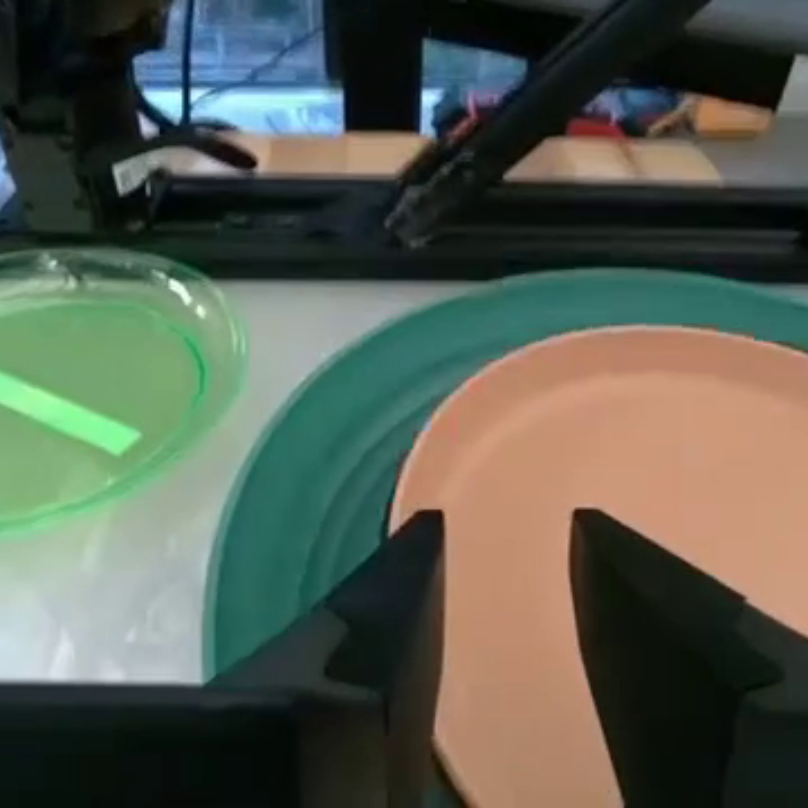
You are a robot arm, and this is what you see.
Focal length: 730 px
- Which half of the picture (left or right) would you mask so that the part of the terracotta plate near [768, 494] stays visible?
- left
- For a grab at the centre of this view, which way should the robot correct to get the terracotta plate near [768, 494], left or right?
- right
